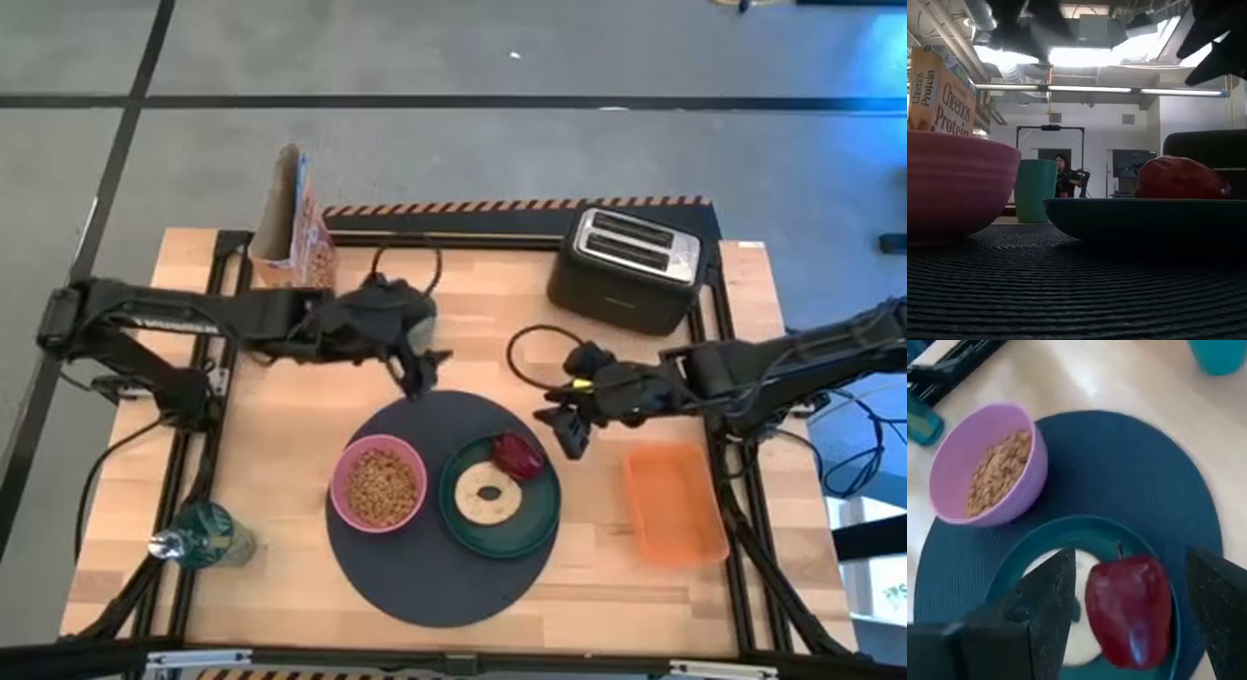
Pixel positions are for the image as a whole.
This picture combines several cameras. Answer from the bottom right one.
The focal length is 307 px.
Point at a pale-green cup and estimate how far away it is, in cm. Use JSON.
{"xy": [1220, 354], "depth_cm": 31.2}
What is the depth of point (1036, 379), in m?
0.473
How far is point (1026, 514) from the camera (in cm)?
37.8
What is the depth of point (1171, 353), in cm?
38.1
